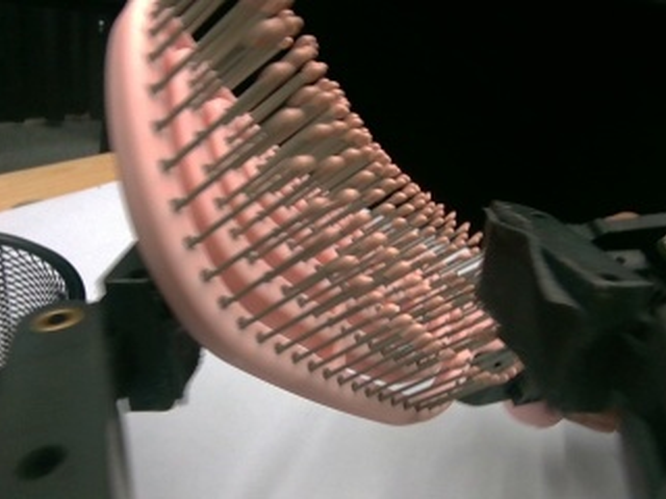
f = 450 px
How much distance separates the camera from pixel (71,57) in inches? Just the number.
82.6

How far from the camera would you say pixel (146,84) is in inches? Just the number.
3.0

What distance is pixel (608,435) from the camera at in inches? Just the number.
12.3

